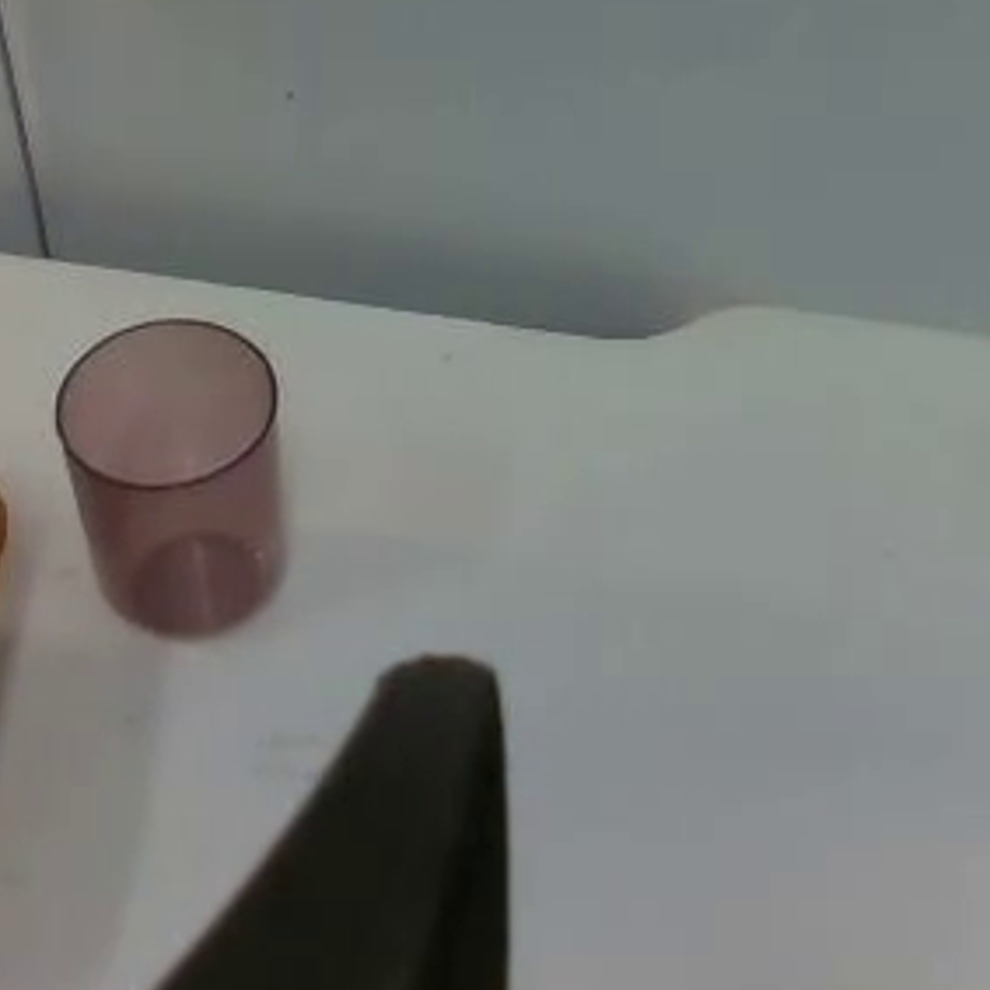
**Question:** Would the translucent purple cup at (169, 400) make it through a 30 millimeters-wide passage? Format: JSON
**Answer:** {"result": false}

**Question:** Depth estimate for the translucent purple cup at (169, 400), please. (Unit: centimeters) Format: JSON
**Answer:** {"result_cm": 69.3}

